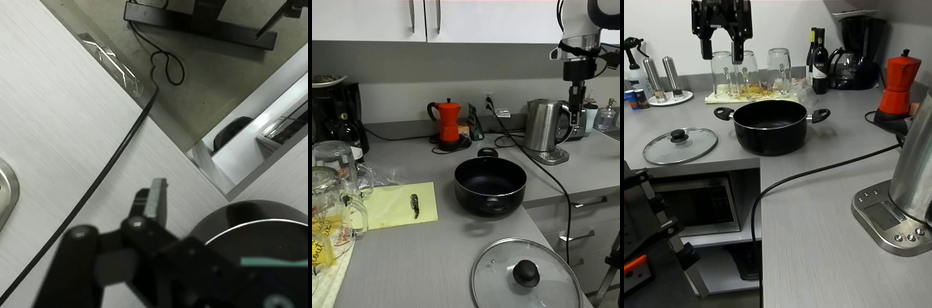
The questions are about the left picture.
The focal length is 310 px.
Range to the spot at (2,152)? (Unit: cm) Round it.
The camera is 50 cm from the spot at (2,152).

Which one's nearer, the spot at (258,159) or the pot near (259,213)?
The pot near (259,213) is the nearer one.

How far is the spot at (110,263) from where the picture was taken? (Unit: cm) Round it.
Roughly 11 cm.

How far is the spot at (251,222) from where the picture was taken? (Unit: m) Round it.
Approximately 0.37 m.

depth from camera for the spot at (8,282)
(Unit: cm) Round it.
I'd say 55 cm.

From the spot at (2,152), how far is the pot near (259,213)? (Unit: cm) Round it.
They're about 39 cm apart.

